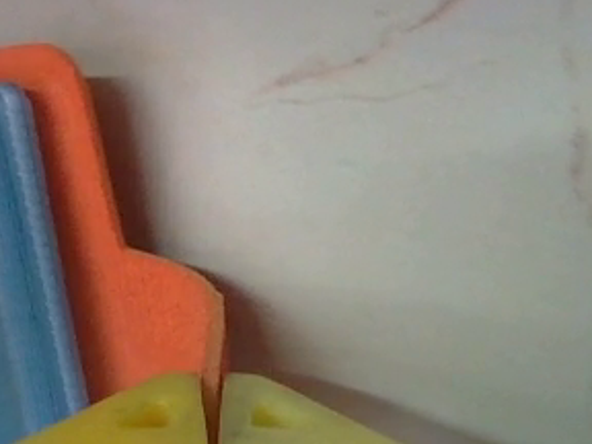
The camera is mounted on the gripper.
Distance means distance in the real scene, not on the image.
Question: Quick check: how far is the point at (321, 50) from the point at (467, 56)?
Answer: The distance is about 0.018 meters.

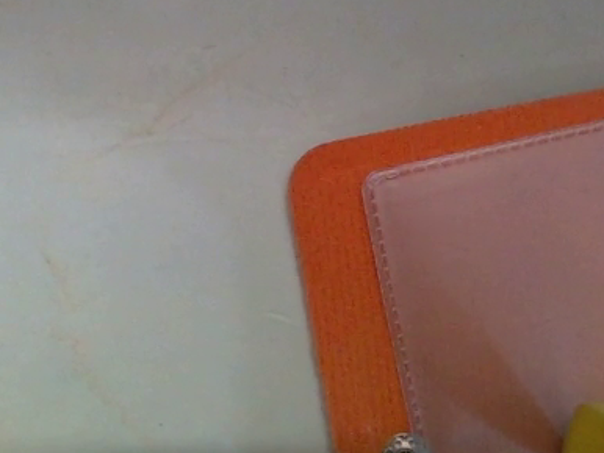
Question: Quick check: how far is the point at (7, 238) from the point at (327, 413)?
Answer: The distance is about 0.057 meters.

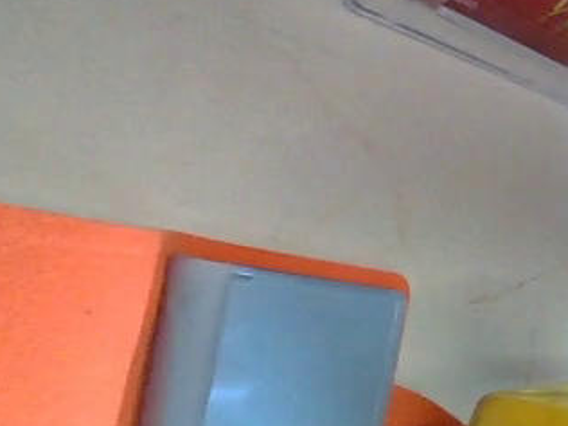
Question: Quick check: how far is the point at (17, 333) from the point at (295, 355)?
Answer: The distance is about 0.060 meters.

